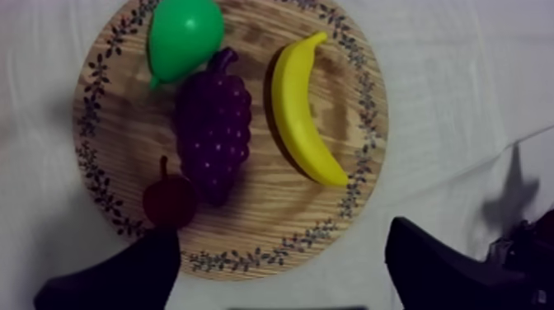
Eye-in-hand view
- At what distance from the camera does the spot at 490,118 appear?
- 0.388 meters
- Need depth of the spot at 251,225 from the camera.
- 0.319 meters
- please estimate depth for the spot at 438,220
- 0.377 meters
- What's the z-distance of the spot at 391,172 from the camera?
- 0.353 meters
